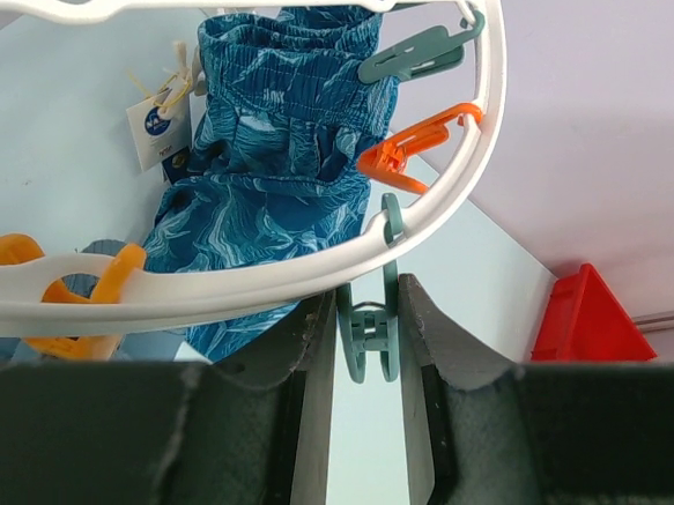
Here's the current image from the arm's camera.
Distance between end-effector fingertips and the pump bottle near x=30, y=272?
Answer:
I don't see the pump bottle anywhere in the frame.
Locate a grey-green clip and estimate the distance from the camera (cm).
Answer:
x=370, y=344, 15.1 cm
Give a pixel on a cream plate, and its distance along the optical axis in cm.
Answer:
I don't see any cream plate in this image.
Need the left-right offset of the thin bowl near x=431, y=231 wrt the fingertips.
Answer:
This photo doesn't show any thin bowl.
